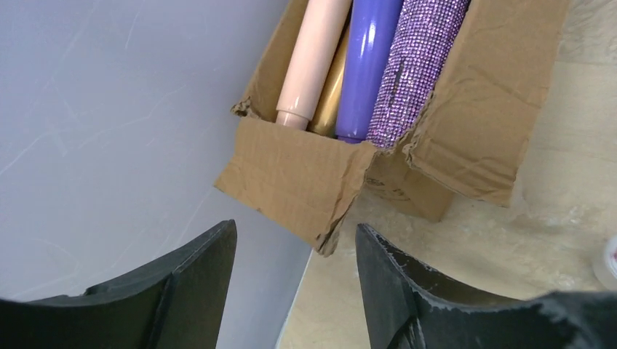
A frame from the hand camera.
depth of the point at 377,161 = 0.166 meters
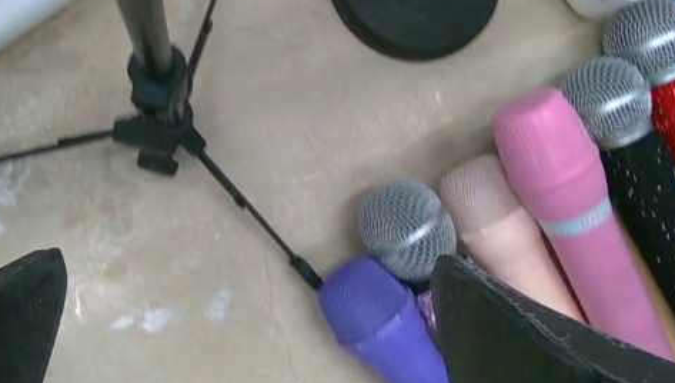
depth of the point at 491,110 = 0.397 meters
